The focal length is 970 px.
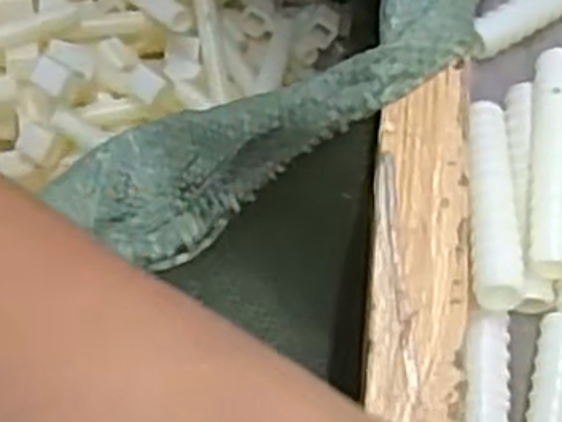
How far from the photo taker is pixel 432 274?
0.289m

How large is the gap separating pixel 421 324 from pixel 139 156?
17.7cm

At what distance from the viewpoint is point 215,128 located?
1.228ft

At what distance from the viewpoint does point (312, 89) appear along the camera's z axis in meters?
0.328

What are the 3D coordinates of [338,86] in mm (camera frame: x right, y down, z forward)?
(19, -41, 323)

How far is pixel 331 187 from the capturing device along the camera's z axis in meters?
0.371

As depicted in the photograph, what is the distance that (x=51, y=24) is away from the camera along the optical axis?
0.568 metres

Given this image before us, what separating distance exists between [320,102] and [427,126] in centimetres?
3.7

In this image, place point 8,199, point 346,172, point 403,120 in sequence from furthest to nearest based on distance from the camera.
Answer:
point 346,172, point 403,120, point 8,199

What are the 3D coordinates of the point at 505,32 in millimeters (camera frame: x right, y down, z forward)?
(79, -63, 347)

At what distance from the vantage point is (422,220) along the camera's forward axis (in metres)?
0.297

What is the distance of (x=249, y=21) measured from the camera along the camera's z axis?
636 mm

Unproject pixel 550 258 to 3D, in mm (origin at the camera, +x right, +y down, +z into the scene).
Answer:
(79, 14, 290)

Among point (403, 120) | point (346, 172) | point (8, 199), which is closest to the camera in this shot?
point (8, 199)

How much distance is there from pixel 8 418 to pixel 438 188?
0.482 feet

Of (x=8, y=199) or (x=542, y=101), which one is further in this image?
(x=542, y=101)

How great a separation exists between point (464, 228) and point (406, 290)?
0.028m

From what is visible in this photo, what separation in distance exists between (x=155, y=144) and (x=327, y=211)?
0.083m

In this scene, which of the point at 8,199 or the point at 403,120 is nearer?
the point at 8,199

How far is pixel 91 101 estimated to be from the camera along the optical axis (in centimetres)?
56.6

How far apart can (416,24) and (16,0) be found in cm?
33.8

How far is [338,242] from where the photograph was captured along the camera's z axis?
387 mm
